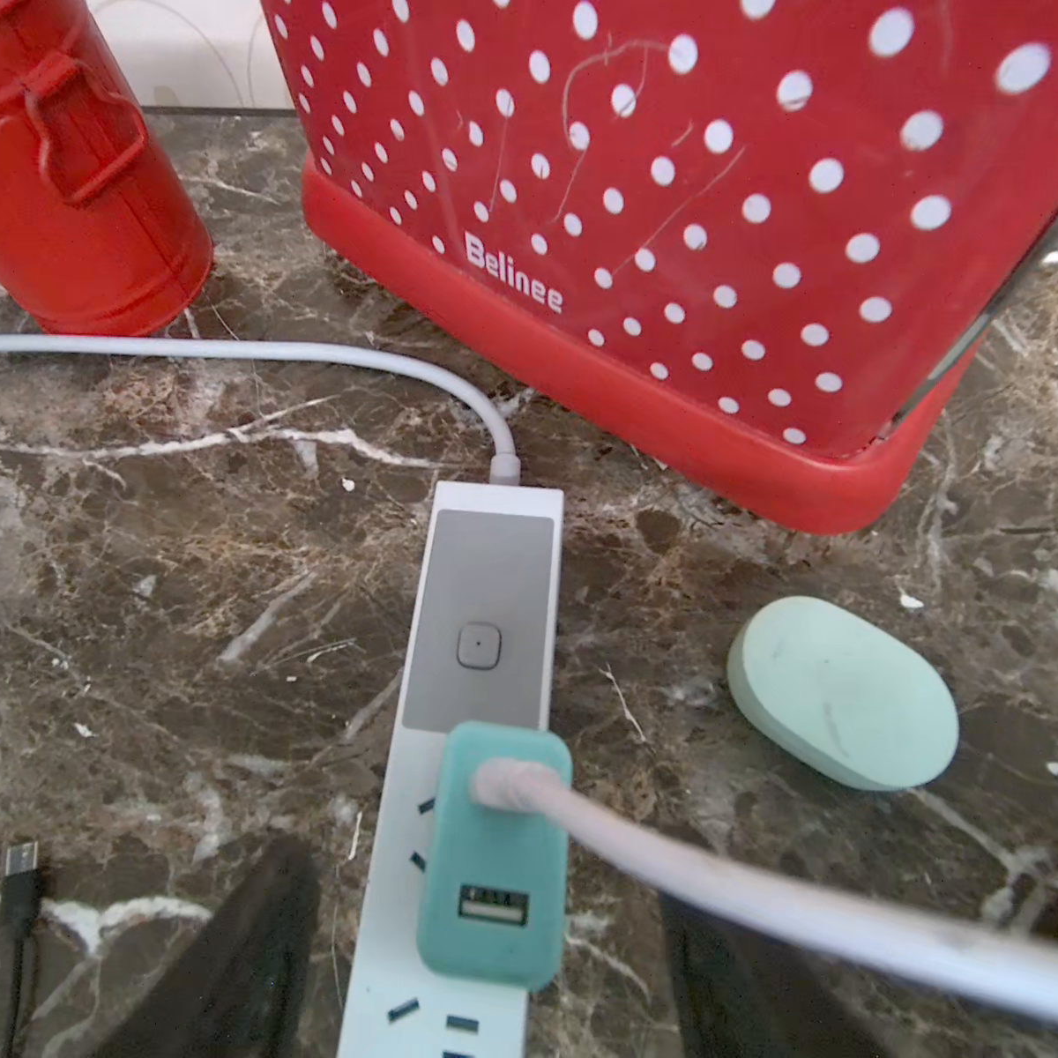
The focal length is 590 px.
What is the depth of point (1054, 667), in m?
0.19
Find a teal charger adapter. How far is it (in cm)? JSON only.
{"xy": [492, 909], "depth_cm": 10.9}
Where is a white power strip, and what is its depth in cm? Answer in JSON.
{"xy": [415, 1011], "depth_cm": 13.9}
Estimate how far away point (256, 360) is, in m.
0.27
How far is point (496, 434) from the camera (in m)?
0.22
